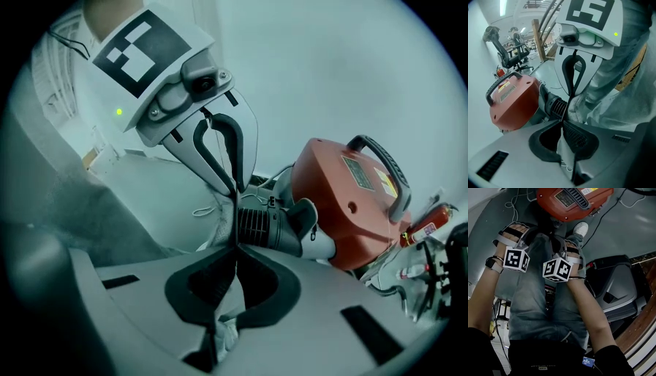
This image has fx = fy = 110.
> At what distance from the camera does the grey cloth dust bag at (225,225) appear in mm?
124 mm
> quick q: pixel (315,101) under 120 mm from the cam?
No
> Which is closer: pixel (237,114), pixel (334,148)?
Pixel (237,114)
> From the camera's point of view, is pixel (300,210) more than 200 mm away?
No
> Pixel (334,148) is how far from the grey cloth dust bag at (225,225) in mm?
208 mm
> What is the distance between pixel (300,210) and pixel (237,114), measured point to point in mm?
122 mm
